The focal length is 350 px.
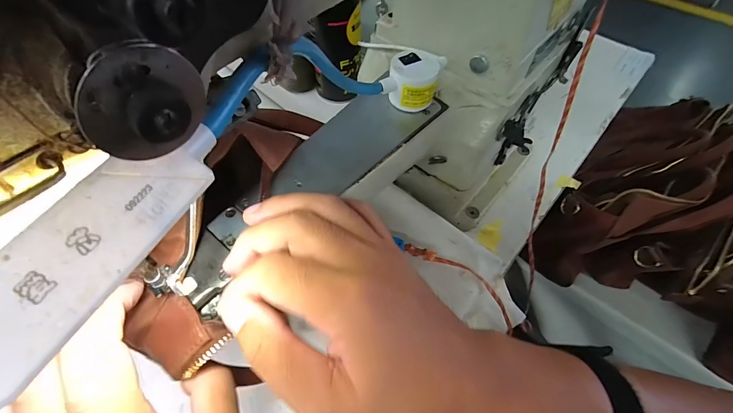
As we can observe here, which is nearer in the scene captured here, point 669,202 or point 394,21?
point 394,21

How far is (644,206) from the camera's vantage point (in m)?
0.406

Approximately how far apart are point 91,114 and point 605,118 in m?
0.590

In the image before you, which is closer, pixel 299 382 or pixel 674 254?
pixel 299 382

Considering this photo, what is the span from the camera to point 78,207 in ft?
0.281

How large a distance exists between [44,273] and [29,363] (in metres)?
0.019

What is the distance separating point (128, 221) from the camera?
3.62 inches

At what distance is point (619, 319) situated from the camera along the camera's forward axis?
55.8cm

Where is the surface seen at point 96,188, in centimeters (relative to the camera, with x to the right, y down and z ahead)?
(-6.8, -0.5, 8.9)

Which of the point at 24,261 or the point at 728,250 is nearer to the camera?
the point at 24,261

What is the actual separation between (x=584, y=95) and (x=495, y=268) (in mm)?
356

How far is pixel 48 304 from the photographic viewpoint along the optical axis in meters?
0.079

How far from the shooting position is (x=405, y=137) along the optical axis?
265 millimetres

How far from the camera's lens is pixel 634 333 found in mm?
557

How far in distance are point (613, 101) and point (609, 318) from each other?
34.1cm

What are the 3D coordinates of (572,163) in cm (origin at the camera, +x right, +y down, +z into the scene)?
(26.4, -5.6, 45.3)

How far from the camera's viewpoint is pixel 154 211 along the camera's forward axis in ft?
0.316

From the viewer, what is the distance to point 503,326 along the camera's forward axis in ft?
1.153

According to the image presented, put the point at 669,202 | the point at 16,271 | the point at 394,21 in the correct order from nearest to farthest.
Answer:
the point at 16,271 < the point at 394,21 < the point at 669,202

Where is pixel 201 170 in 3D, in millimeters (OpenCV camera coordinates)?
(-50, -11, 107)

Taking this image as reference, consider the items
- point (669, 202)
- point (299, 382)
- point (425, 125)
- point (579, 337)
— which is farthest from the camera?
point (579, 337)

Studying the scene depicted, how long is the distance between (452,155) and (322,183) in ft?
0.470

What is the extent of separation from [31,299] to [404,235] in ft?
1.033
